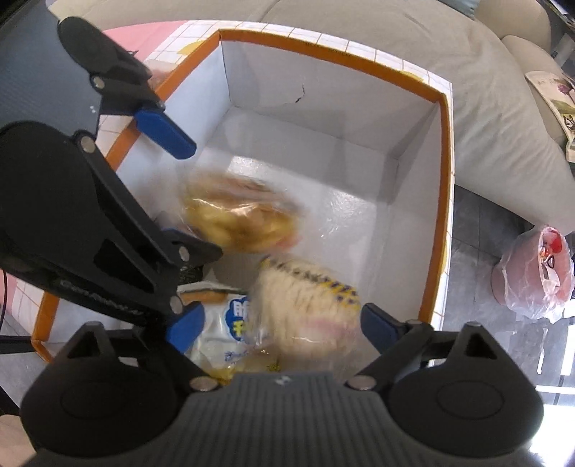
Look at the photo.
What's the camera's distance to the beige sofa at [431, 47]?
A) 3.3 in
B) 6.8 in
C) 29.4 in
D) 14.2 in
D)
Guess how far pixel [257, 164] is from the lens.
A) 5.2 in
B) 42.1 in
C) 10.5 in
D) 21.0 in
C)
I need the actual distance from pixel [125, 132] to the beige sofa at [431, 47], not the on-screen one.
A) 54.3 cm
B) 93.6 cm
A)
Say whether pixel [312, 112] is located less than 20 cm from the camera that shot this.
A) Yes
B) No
B)
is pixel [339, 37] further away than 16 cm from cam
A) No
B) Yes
B)
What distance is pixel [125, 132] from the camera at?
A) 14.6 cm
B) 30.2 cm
A)
